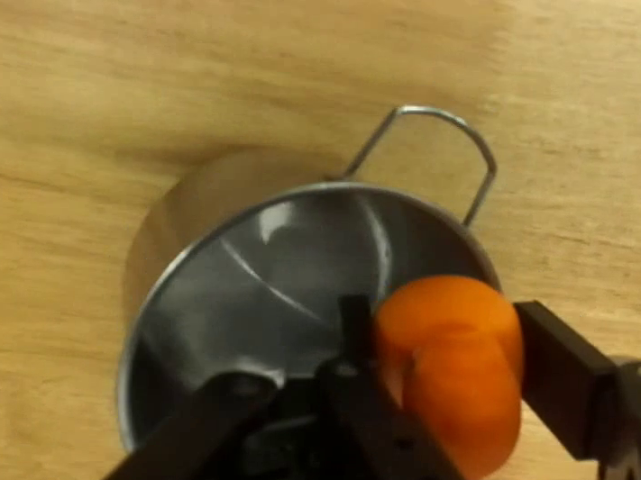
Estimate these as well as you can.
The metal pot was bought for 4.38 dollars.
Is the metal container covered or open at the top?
Open at the top
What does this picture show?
A gripper holds a smooth, rounded orange object over a shiny metal pot with a wire handle on a light wooden surface.
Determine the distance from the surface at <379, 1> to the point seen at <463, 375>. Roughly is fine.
Straight line: 12 cm.
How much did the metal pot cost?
4.38 dollars
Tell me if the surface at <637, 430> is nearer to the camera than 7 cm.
No.
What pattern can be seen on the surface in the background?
Wood grain
